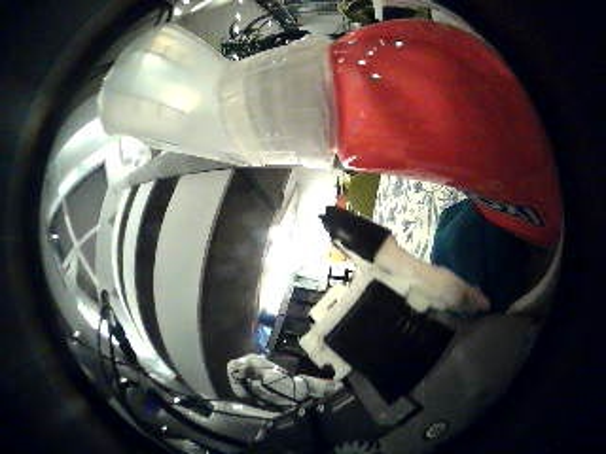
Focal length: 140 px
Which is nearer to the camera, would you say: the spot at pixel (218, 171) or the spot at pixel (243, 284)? The spot at pixel (218, 171)
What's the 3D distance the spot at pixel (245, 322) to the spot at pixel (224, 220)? Approximately 7.7 feet
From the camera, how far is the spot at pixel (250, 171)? Approximately 7.0 feet
